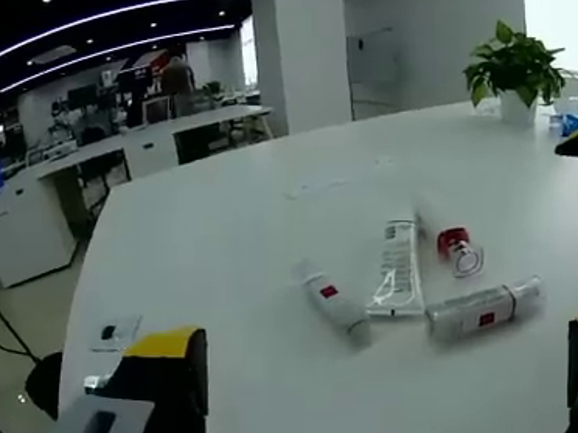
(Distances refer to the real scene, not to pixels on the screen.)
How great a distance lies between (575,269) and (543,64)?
3.063ft

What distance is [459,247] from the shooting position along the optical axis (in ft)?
1.091

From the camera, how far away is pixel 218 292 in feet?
1.321

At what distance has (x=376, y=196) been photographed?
22.65 inches

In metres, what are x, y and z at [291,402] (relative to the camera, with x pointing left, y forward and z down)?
(0.008, 0.241, 0.153)

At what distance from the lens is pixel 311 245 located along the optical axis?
0.465 metres

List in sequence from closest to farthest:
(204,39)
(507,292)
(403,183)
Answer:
(507,292) < (403,183) < (204,39)

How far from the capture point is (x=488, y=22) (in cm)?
191.9

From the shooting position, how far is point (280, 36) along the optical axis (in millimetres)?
2438

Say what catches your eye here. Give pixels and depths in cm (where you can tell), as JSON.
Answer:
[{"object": "white table", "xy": [260, 238], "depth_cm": 51.5}, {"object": "red label", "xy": [328, 294], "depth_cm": 31.7}, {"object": "long flat printed tube", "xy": [400, 266], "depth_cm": 34.2}, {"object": "clear bottle", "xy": [482, 309]}, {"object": "potted plant", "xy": [513, 67], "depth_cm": 82.2}, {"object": "pillar", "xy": [299, 20], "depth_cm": 243.2}]

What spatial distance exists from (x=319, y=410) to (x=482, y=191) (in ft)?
1.525

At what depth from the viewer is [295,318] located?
335mm

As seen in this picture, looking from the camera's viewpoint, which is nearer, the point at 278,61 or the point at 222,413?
the point at 222,413

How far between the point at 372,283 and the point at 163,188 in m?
0.703

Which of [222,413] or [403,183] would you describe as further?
[403,183]

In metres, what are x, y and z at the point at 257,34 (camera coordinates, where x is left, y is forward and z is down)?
(0.391, 2.747, -1.661)

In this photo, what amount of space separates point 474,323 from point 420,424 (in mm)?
108

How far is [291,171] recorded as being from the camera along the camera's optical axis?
2.654 feet
